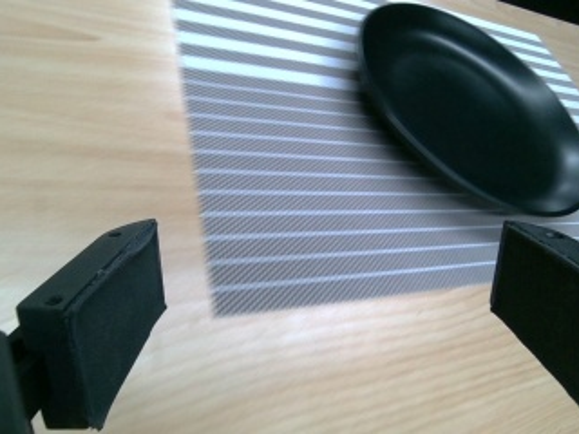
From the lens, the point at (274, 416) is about 16 centimetres away.
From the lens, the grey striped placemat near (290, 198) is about 22 centimetres away.
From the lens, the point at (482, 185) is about 27 centimetres away.
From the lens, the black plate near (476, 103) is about 33 centimetres away.
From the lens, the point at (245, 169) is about 21 centimetres away.
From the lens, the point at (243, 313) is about 18 centimetres away.
